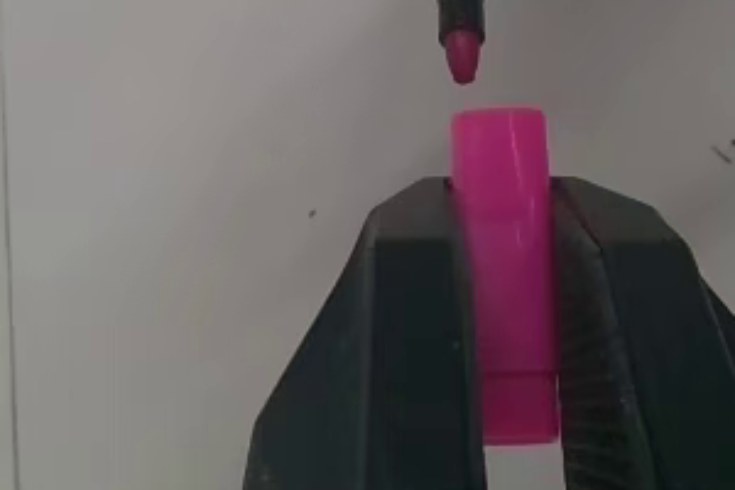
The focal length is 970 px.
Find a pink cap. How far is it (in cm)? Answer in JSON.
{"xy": [498, 143], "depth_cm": 9.6}
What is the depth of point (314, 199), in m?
0.25
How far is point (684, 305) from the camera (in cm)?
7.2
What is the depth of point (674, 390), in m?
0.07
